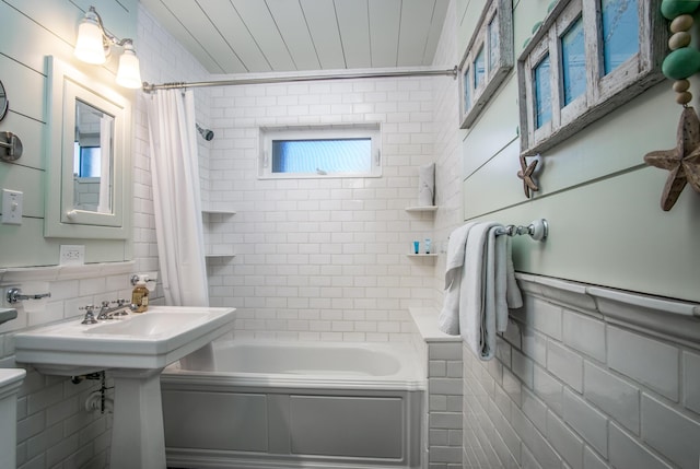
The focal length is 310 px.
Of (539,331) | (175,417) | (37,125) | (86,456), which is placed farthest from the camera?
(175,417)

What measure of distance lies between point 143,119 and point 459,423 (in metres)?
2.58

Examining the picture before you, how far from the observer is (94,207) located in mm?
1621

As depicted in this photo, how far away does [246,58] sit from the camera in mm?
2518

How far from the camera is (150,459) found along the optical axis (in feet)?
4.42

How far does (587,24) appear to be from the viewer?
60 centimetres

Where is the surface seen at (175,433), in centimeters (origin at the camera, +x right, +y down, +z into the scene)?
(-105, 120, 189)

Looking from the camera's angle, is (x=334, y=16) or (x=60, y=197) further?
(x=334, y=16)

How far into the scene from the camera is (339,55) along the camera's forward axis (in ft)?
8.07

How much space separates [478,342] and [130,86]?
81.8 inches

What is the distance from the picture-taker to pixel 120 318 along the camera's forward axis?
1.62m

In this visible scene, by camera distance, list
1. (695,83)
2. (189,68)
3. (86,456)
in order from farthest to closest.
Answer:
(189,68) → (86,456) → (695,83)

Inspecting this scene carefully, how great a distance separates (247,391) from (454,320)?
54.6 inches

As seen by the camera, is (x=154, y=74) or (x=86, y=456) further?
(x=154, y=74)

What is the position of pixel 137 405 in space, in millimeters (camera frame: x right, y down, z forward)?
(-904, 725, 1338)

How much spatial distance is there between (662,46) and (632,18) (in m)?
0.10

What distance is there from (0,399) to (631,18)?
1.62 meters

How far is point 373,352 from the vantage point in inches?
96.9

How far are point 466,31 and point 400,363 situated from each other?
204cm

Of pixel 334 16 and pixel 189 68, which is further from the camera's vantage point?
pixel 189 68

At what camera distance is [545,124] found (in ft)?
2.62

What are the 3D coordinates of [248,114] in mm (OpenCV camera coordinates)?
(-875, -1040, 2723)

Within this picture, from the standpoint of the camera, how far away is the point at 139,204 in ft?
6.43
